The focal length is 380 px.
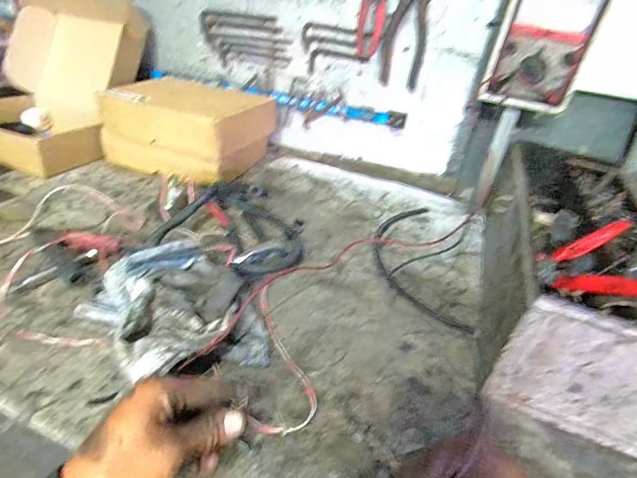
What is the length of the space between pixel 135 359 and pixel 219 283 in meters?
0.115

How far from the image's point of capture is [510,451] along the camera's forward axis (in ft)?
1.206

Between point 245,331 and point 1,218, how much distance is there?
483 millimetres

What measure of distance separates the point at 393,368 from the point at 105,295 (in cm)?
34.9

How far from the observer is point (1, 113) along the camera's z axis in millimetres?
889

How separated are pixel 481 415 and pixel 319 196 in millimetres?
490

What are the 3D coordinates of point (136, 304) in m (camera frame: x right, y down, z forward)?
(-0.194, 0.070, 0.405)

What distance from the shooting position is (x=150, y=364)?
34.6 centimetres

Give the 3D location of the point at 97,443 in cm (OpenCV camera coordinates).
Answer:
(-14.7, 13.6, 25.4)

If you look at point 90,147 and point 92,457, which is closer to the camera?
point 92,457

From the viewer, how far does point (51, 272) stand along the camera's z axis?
0.501m

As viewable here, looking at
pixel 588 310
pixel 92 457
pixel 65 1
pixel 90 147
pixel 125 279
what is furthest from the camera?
pixel 65 1

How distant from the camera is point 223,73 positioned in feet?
2.786

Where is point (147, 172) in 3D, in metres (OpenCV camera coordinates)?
(-0.352, -0.137, 0.784)

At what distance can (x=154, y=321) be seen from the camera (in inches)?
16.86

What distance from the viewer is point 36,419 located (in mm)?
353

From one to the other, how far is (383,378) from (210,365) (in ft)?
0.628

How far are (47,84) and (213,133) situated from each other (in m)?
0.595

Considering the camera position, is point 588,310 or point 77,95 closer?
point 588,310

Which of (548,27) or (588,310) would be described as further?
(548,27)

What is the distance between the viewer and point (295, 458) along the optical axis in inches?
13.57

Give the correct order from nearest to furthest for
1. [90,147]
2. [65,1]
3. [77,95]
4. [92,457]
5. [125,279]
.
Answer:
[92,457]
[125,279]
[90,147]
[65,1]
[77,95]

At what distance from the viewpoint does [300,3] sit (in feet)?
2.404
